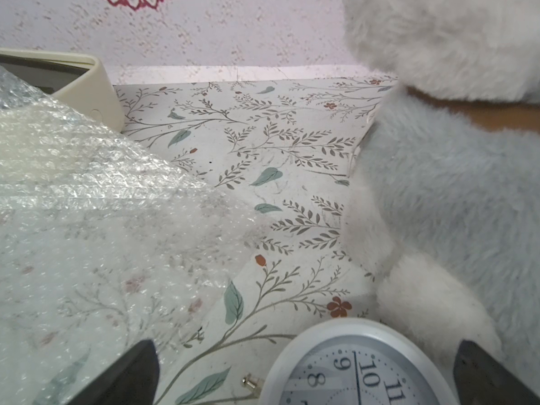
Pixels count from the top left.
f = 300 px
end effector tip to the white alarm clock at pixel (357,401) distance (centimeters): 5.2
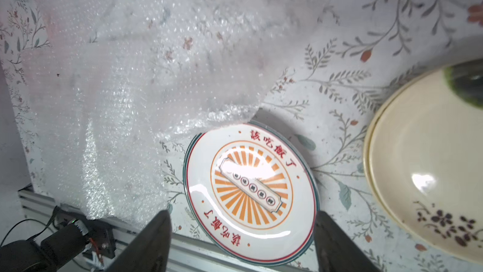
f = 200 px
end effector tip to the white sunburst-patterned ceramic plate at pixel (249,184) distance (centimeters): 17.7
